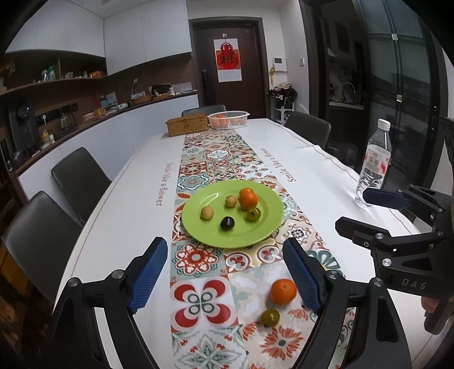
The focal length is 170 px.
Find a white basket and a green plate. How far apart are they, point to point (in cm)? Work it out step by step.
White basket: pixel (232, 119), depth ≈ 96.5 cm
Green plate: pixel (246, 233), depth ≈ 31.9 cm
Gap in the image plane ≈ 50.5 cm
Depth gap = 96.5 − 31.9 = 64.6 cm
Total distance = √(gap in the image plane² + depth gap²) = √(50.5² + 64.6²) = 82.0 cm
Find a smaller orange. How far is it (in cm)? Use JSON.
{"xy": [283, 291], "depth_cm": 19.6}
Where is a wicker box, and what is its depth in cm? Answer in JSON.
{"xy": [194, 123], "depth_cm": 98.0}
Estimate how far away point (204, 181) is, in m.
0.51
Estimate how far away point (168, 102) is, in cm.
167.2
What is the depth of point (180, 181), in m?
0.53
